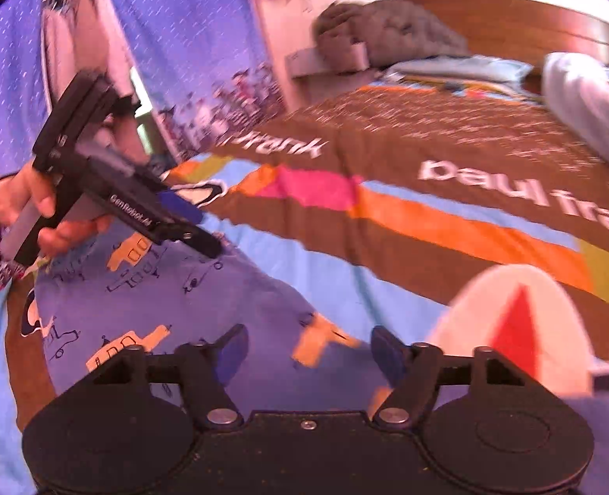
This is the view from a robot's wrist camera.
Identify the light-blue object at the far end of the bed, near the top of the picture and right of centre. Probably a pillow
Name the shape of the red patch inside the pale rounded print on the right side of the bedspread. Roughly triangular
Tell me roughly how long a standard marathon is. A standard marathon is about 42.2 kilometres, or 26.2 miles, long.
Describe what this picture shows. A hand holds a black gripper device over a blue-purple printed cloth on a bed with a brown, colourfully striped cover, with curtains and bedding in the background.
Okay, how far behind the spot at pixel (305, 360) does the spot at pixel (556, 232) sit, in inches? ~2.0 in.
